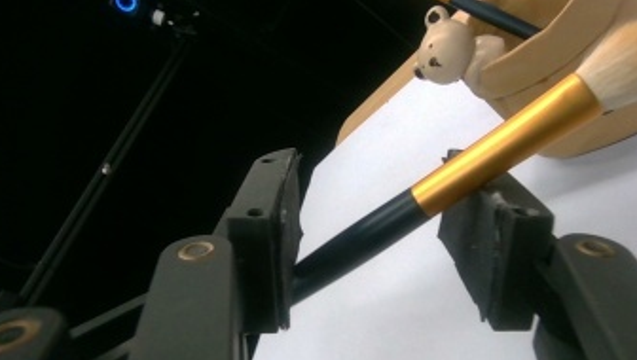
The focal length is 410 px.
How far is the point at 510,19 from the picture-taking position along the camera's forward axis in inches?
7.74

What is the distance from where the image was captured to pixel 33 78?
3.837ft

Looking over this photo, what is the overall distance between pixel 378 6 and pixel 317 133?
1.574 ft

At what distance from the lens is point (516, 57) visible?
0.542 ft

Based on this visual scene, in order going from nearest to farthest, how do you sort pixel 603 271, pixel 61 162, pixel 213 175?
pixel 603 271 → pixel 61 162 → pixel 213 175

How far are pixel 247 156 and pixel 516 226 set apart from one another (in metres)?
1.352

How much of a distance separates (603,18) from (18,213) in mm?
1273

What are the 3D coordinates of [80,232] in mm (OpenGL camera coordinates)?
(-616, -137, -1098)

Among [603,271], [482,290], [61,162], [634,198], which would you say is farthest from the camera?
[61,162]

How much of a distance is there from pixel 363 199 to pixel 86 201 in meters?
0.953

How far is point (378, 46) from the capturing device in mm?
1413

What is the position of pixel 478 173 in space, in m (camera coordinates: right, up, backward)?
(0.033, 0.001, -0.084)

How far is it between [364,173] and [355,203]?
3.8 centimetres

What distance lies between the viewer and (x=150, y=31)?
1337 mm

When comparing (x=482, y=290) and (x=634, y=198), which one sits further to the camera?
(x=634, y=198)

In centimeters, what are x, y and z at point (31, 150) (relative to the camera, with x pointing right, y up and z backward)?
(-75.1, 7.6, -112.3)

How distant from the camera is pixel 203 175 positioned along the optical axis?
1.307 meters

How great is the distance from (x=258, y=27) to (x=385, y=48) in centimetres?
44.1

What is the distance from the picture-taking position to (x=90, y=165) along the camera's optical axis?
1170 mm

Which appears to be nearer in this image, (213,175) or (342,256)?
(342,256)

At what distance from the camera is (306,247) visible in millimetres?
517

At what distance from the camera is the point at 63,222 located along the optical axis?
43.55 inches

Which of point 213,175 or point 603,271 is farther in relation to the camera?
point 213,175
